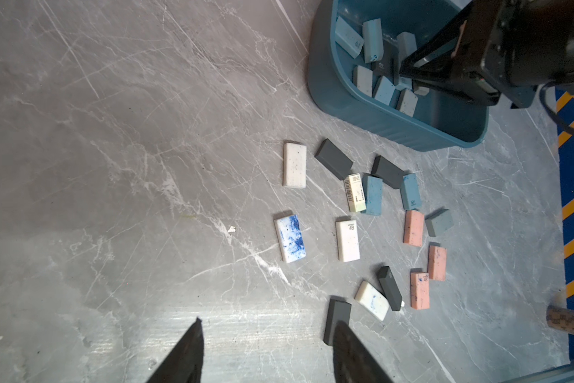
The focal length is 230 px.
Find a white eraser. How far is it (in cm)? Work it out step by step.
Pixel: (294, 150)
Edge pixels: (294, 187), (295, 143)
Apparent span = sqrt((295 - 294)^2 + (187 - 143)^2) = 44 px
Actual span ≈ 4.6 cm
Distance = focal length * actual span / apparent span = 230 * 4.6 / 44 = 24.0 cm
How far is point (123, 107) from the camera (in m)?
0.20
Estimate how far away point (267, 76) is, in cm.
25.8
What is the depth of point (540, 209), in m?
0.46
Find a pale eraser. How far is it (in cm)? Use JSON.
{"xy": [347, 229], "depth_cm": 27.2}
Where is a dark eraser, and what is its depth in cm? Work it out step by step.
Pixel: (331, 157)
Edge pixels: (320, 146), (349, 173)
Apparent span = sqrt((349 - 320)^2 + (173 - 146)^2) = 40 px
Actual span ≈ 4.7 cm
Distance = focal length * actual span / apparent span = 230 * 4.7 / 40 = 27.0 cm
